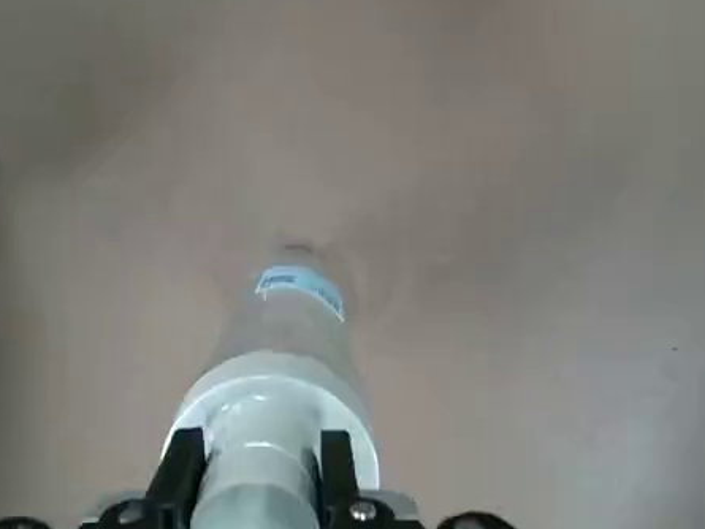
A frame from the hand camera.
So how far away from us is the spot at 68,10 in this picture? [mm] 345
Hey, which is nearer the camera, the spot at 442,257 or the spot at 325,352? spot at 325,352
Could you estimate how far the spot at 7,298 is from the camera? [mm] 369
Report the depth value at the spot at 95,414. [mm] 386
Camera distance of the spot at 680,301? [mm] 404
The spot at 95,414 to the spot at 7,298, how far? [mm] 93
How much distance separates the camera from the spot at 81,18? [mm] 346
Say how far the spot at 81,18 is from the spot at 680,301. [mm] 408
